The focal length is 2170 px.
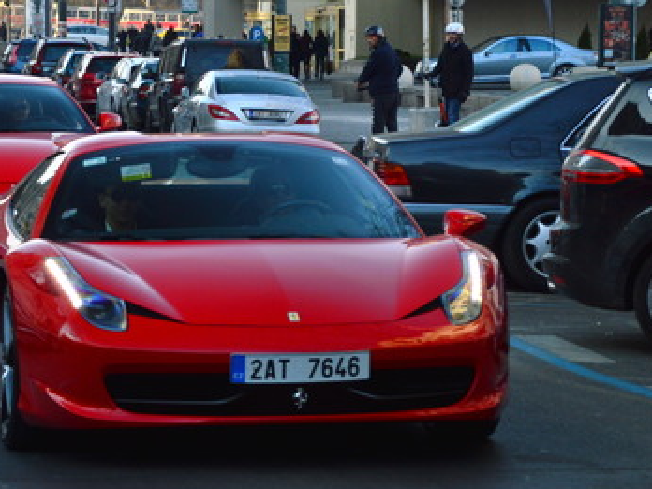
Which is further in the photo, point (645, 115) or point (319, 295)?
point (645, 115)

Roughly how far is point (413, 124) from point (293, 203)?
2455 centimetres

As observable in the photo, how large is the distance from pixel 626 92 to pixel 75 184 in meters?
4.42

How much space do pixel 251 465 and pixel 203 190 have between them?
4.61 feet

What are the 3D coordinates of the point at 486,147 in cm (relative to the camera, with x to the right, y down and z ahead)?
(114, -69, 1542)

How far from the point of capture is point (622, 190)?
1214cm

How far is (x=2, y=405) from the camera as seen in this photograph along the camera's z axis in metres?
8.44

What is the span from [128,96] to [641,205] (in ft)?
97.7

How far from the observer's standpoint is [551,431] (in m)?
8.85

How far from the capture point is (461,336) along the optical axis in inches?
312

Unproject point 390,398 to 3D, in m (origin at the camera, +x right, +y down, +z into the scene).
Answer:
(0.23, 0.56, 7.85)

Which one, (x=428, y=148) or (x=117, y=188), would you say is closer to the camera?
(x=117, y=188)

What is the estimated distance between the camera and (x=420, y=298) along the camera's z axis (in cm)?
800

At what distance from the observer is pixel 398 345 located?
7.77 metres

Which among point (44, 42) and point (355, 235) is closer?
point (355, 235)

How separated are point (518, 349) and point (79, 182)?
366 cm

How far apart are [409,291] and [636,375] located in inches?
127

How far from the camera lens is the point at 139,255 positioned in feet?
27.0

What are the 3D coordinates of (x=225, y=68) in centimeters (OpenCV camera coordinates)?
(-171, -300, 3680)

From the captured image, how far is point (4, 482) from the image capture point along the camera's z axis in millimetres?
7652

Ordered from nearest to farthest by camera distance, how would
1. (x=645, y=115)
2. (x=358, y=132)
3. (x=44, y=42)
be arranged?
(x=645, y=115)
(x=358, y=132)
(x=44, y=42)

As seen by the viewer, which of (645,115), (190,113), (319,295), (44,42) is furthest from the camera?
(44,42)

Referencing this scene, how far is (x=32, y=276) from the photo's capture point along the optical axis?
8202 millimetres
